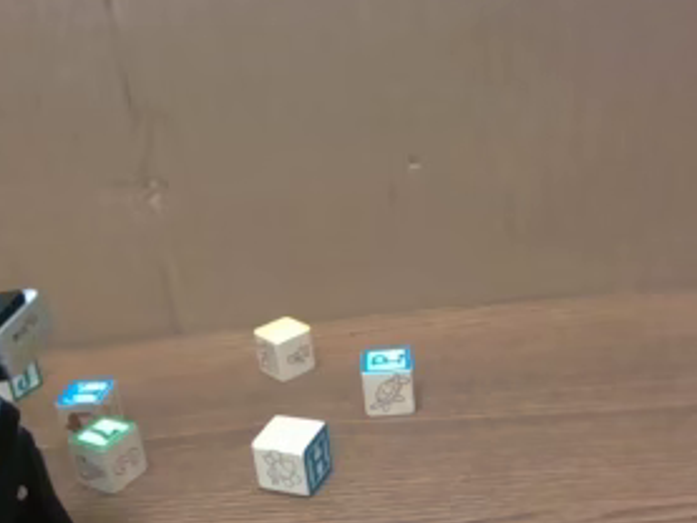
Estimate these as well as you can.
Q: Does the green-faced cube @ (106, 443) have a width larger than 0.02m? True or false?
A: true
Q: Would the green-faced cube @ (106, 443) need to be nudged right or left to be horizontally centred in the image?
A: right
